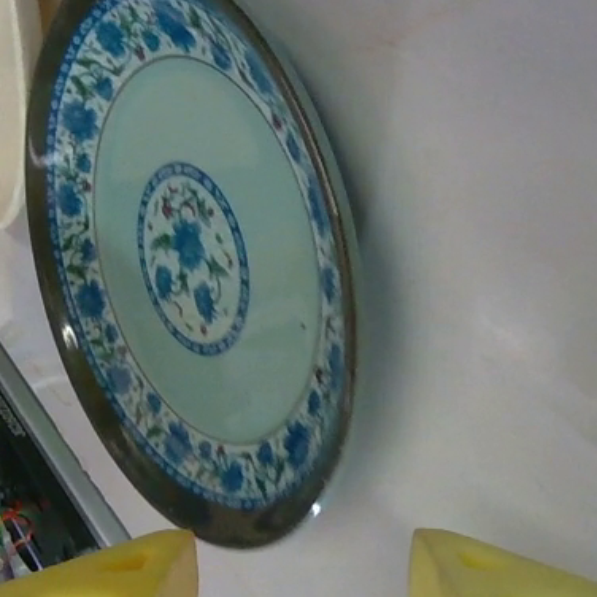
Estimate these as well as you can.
Suppose a fan blew on the teal-patterned plate seen at (x=186, y=259) from the side that faces the centre of the picture. Which way would it get pushed, right or left? Left.
In which direction, left or right, would the teal-patterned plate seen at (x=186, y=259) travel across the frame if it were brought toward the middle? Right.
